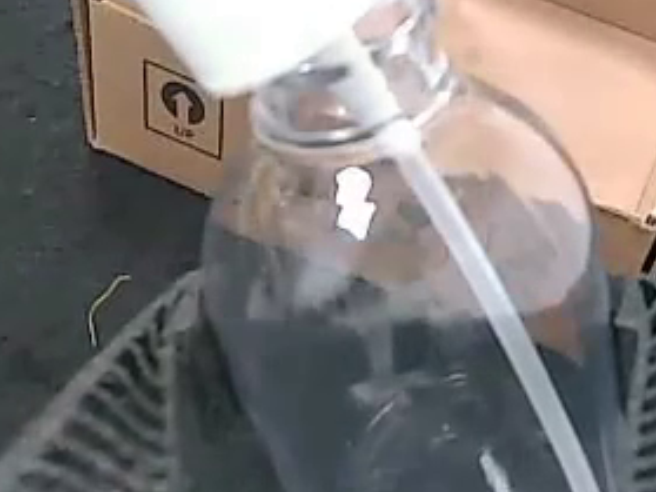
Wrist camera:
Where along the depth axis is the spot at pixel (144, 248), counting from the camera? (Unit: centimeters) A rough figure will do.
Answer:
Around 27 centimeters
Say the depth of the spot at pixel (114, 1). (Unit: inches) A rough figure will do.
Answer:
Around 10 inches
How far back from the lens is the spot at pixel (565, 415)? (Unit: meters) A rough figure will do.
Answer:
Around 0.11 meters
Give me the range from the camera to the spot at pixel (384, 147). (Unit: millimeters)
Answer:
Around 100 millimeters
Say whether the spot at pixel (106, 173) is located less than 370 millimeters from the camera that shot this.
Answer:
Yes
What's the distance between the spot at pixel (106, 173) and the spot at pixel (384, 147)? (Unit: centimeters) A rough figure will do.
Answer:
Around 20 centimeters
